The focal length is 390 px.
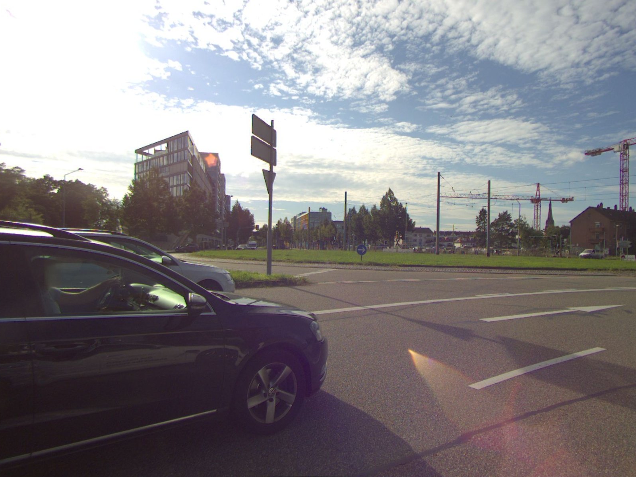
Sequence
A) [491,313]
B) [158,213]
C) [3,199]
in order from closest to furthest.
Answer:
[491,313], [158,213], [3,199]

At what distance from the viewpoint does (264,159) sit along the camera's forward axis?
12.8 meters

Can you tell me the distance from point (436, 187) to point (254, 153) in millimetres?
33315

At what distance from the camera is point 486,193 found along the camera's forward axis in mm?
46771

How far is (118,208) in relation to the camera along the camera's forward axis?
5523 centimetres

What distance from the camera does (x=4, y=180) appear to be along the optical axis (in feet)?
223

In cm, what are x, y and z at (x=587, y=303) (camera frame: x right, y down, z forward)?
(636, 149, 940)

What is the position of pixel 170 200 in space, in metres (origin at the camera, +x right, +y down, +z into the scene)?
(-23.42, -5.71, 61.33)

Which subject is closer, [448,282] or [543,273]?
[448,282]

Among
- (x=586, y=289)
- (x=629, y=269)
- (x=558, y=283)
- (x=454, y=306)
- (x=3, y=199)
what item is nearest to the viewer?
(x=454, y=306)

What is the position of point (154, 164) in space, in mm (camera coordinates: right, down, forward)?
(-26736, -11553, 63270)

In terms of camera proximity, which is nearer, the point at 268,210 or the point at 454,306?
the point at 454,306

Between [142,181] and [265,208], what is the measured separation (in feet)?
184

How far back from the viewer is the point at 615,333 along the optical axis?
21.7ft

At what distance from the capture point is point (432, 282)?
13039mm

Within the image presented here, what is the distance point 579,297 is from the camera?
10.4 metres

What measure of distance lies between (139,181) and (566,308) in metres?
65.4

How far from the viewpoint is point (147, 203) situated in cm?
5948

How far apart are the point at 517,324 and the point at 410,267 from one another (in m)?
11.7

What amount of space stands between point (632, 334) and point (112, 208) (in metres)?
60.8

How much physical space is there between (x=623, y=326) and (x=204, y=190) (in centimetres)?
6849

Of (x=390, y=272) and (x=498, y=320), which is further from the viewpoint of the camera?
(x=390, y=272)

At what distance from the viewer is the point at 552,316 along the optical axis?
25.8 ft
